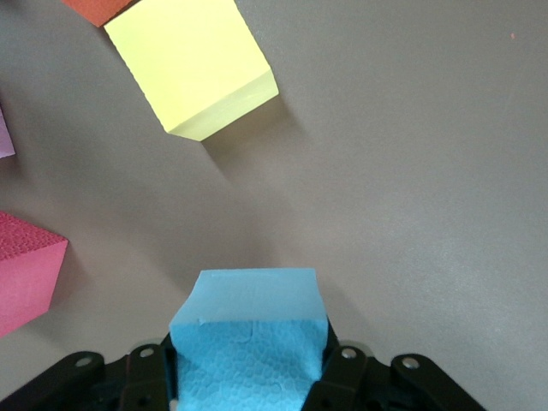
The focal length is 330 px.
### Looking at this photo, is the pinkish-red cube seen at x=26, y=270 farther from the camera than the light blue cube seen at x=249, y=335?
Yes.

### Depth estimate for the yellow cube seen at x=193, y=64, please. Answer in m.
Its depth is about 0.161 m.

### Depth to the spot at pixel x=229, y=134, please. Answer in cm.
Depth: 22.3 cm.

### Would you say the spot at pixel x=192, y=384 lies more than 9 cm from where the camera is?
Yes.

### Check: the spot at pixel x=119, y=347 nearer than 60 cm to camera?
Yes.

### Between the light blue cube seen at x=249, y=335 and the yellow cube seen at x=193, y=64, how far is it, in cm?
The distance is about 12.7 cm.

